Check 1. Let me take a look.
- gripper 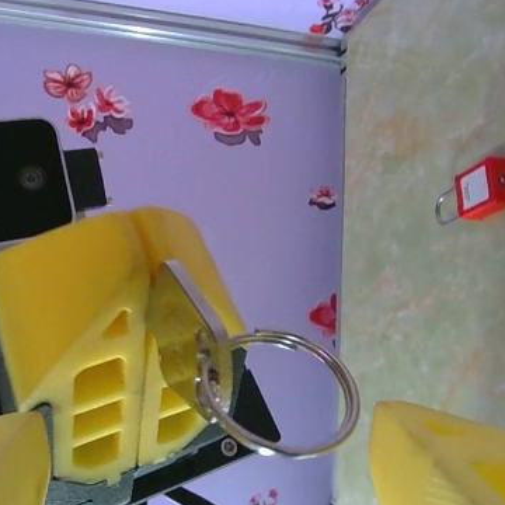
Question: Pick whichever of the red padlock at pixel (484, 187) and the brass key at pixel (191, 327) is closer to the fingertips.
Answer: The brass key

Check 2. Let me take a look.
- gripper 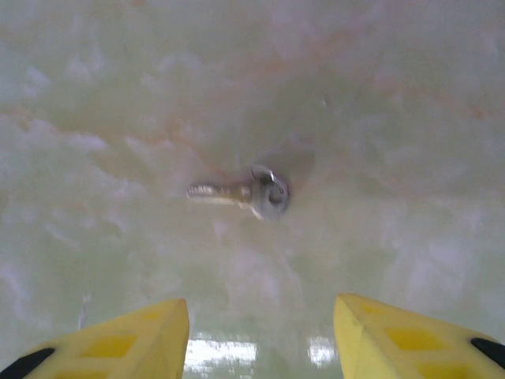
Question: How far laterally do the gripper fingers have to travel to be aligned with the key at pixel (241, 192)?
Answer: 0.8 centimetres left

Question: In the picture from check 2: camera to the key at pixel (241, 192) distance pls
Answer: 13.1 centimetres

